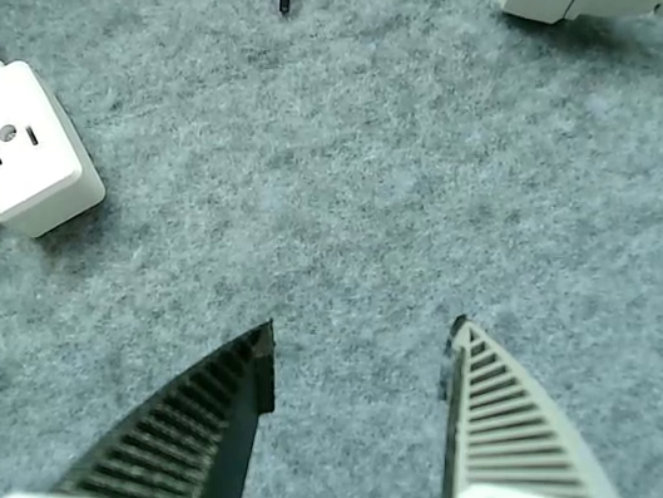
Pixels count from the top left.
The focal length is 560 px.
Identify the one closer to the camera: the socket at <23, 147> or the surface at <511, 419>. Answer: Looking at the socket at <23, 147> and the surface at <511, 419>, the camera sits closer to the surface at <511, 419>.
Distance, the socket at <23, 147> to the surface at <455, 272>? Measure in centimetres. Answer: The Euclidean distance from the socket at <23, 147> to the surface at <455, 272> measures 13.2 cm.
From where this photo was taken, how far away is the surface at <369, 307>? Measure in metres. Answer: The depth of the surface at <369, 307> is 0.168 m.
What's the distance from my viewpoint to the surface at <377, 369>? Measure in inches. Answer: The estimated depth of the surface at <377, 369> from the camera is 6.5 in.
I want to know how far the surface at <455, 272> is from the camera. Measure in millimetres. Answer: The range from the camera to the surface at <455, 272> is 171 mm.
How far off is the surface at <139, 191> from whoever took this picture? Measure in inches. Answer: The depth of the surface at <139, 191> is 7.0 in.
